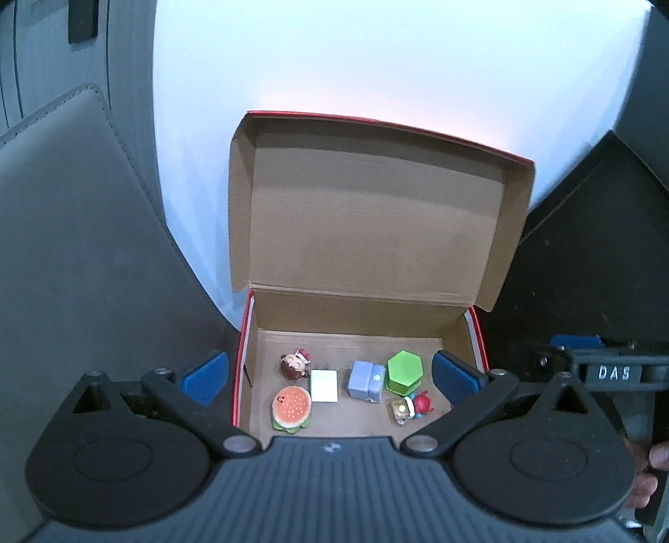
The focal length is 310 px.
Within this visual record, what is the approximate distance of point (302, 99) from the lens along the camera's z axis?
287mm

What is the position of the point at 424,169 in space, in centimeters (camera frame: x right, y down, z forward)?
(10.2, -12.8, 33.0)

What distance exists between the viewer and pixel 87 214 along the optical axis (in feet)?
0.529

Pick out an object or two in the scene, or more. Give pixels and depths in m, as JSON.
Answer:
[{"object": "desk", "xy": [376, 62], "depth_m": 0.255}, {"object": "small yellow trinket", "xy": [402, 409], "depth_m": 0.402}]

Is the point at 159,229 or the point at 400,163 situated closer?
the point at 159,229

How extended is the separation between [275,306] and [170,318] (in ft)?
0.532

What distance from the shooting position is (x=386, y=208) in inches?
13.76

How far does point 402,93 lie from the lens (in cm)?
28.0

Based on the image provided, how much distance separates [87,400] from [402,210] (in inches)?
13.55

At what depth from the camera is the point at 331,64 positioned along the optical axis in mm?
257

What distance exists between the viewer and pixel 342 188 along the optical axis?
0.337 m

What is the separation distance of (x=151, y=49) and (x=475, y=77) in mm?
352

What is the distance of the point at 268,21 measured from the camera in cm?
21.8

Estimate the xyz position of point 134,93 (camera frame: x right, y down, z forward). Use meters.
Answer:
(-0.231, -0.216, 0.252)

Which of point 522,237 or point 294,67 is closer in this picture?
point 294,67

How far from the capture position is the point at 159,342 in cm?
25.2

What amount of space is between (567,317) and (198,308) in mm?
466

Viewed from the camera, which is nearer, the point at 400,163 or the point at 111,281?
the point at 111,281
